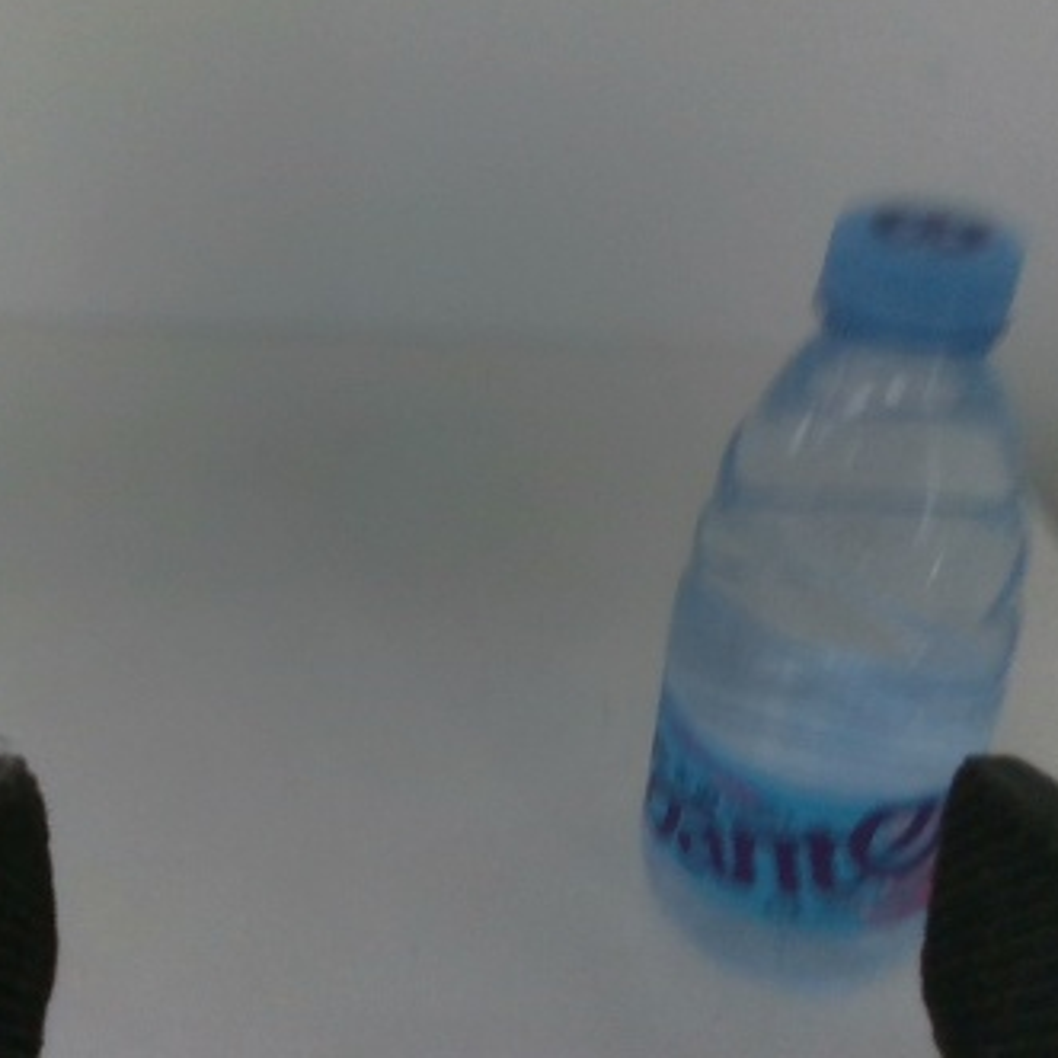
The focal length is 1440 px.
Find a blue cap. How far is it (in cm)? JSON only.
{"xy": [922, 260], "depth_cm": 23.1}
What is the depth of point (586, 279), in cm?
56.7
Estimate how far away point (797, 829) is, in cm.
27.8
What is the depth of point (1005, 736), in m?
0.386
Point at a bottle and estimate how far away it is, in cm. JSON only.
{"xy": [845, 612], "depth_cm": 25.9}
